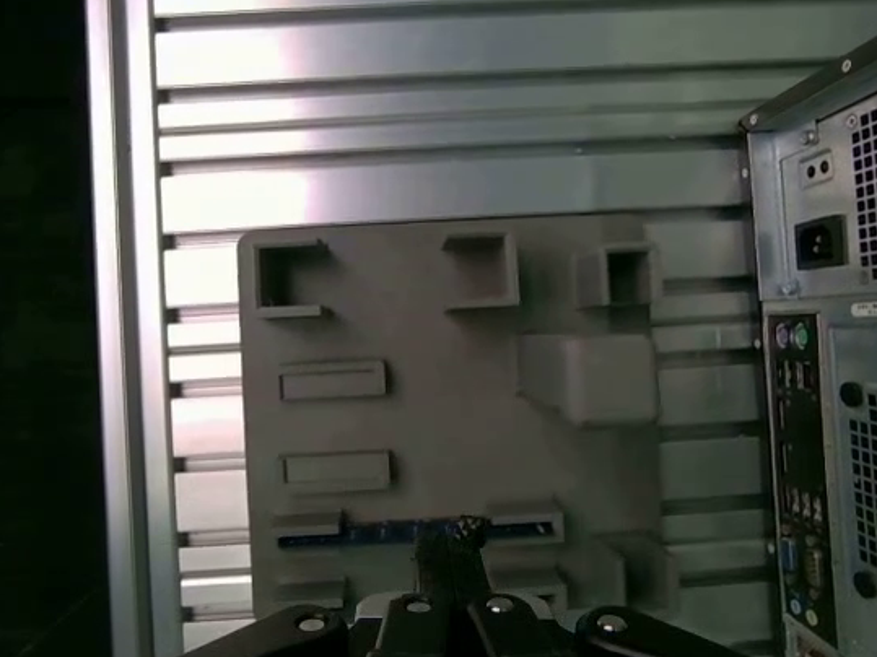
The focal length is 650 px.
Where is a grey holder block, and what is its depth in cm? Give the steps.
Pixel: (597, 381)
Edge pixels: (588, 339), (588, 425)
Apparent size = 425 - 339 = 86 px
Physical size: about 2.7 cm
Distance = focal length * physical size / apparent size = 650 * 2.7 / 86 = 20.4 cm
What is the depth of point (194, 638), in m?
0.339
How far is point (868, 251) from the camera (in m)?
0.281
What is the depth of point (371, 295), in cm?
34.2
